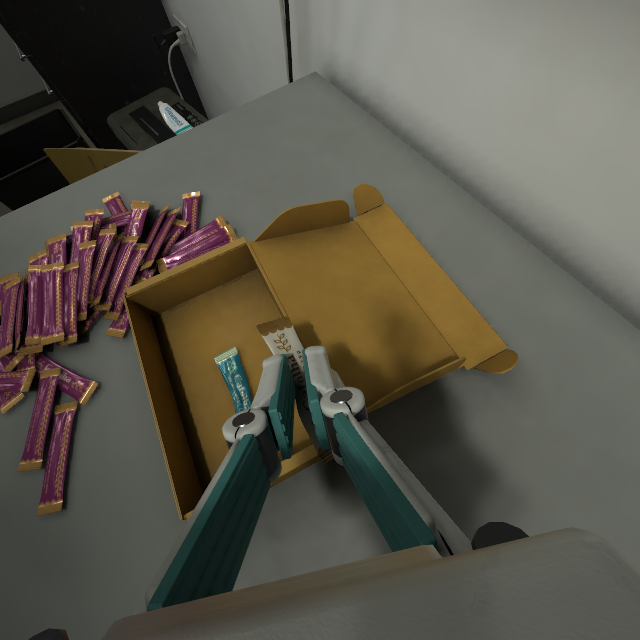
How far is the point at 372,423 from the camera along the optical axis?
0.271 m

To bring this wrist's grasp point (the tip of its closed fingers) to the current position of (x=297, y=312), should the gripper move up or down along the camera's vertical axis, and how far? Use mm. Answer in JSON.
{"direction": "up", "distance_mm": 39}

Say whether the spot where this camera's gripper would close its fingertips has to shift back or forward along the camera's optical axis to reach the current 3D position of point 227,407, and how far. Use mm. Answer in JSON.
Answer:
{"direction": "forward", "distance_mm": 117}

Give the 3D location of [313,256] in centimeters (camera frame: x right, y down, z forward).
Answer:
(-0.6, -6.2, 31.4)

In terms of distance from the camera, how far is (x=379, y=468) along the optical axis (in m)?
0.086

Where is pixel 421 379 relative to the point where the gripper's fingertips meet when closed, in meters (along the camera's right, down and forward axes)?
(0.082, 0.008, 0.056)

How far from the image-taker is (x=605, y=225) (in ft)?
0.916

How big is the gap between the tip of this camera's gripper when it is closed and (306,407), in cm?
1.9

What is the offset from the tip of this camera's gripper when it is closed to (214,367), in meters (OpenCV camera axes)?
(-0.088, 0.011, 0.134)

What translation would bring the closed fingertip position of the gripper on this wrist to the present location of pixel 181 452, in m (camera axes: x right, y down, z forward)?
(-0.098, 0.071, 0.087)

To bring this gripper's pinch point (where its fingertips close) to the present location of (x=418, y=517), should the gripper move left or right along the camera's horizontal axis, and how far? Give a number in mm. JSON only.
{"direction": "right", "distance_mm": 32}

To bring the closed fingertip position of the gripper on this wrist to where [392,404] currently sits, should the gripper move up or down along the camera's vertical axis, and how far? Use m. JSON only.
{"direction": "down", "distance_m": 0.039}

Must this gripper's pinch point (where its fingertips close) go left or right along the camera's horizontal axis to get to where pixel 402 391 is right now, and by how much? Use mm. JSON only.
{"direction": "right", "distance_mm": 69}

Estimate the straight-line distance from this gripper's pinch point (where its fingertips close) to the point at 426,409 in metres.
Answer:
0.150

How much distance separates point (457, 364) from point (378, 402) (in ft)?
0.247

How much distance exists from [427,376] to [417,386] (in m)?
0.022

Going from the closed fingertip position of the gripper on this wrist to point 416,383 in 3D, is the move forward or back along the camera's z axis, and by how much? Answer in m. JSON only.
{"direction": "forward", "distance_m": 0.061}

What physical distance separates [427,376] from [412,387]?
0.016m

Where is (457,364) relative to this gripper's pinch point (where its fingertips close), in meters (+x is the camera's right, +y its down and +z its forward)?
(0.117, 0.001, 0.081)

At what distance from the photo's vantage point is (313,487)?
0.834ft
